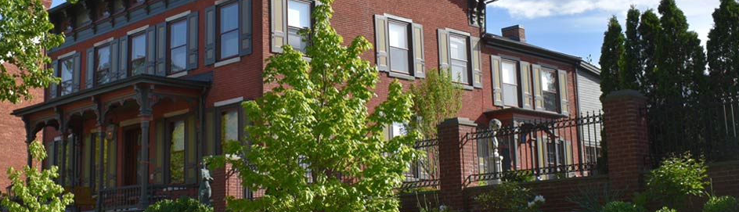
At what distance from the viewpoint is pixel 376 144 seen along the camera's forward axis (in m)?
13.7

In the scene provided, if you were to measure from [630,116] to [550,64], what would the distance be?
1904 centimetres

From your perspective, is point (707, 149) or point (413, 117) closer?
point (707, 149)

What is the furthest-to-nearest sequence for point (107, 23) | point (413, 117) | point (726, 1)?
point (107, 23) > point (413, 117) > point (726, 1)

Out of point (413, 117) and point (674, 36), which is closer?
point (674, 36)

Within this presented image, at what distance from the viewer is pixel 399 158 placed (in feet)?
45.1

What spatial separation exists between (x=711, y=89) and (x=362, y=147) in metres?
6.72

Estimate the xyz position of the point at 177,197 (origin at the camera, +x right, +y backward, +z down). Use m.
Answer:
(-5.00, -25.17, 2.39)

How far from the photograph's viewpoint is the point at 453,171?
17146mm

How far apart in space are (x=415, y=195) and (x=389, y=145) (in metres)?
4.04

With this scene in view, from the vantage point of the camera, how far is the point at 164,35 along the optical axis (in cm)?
2786

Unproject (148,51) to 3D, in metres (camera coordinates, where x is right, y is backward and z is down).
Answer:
(-6.54, -28.51, -1.62)

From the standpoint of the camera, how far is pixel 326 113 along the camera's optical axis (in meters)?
13.4

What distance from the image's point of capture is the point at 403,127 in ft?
86.5

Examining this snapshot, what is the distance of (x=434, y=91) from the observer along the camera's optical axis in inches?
982

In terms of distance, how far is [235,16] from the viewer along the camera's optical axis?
2583 cm

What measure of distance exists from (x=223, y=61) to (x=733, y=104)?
14.5m

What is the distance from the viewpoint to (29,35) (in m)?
16.8

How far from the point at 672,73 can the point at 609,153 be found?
2.51 metres

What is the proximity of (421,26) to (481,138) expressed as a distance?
39.4 feet

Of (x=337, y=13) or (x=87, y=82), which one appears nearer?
(x=337, y=13)

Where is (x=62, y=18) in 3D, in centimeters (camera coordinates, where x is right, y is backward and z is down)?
(-1051, -3273, -300)

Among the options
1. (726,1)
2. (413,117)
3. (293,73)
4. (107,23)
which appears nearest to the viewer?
(293,73)
